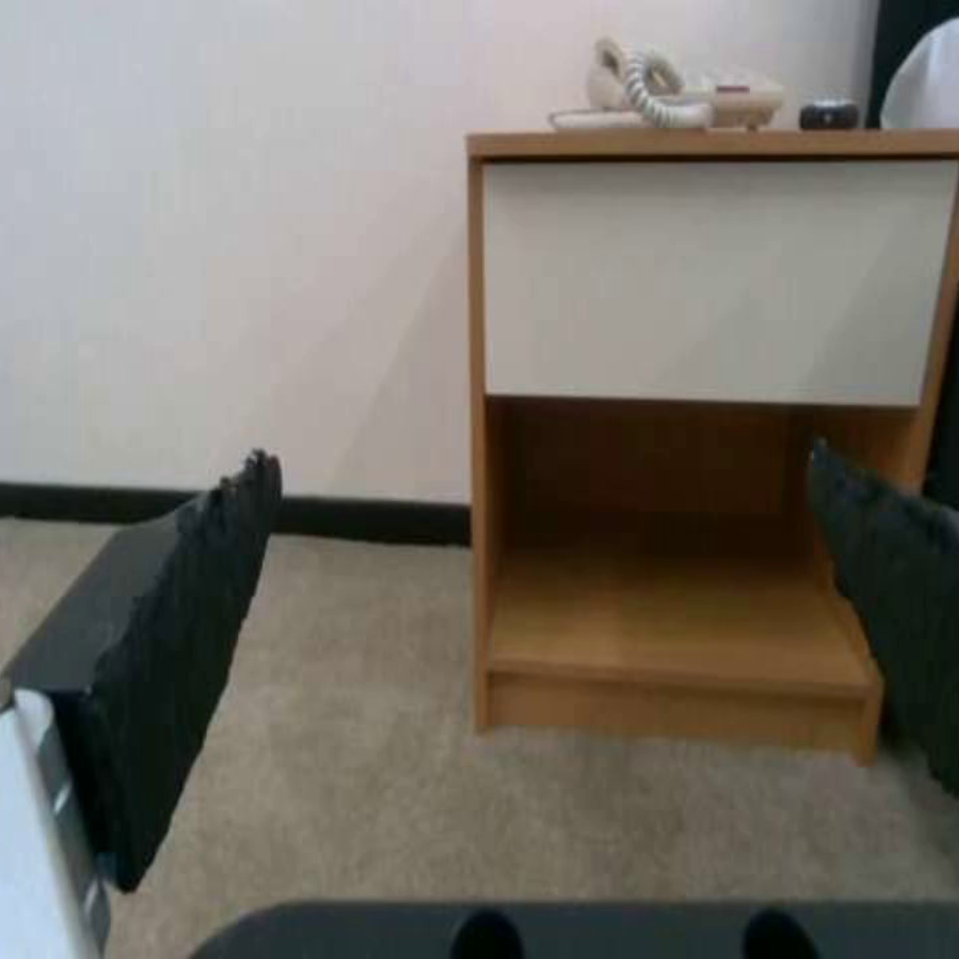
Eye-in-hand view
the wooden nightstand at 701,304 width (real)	38.3 cm
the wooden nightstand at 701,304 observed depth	51.3 cm
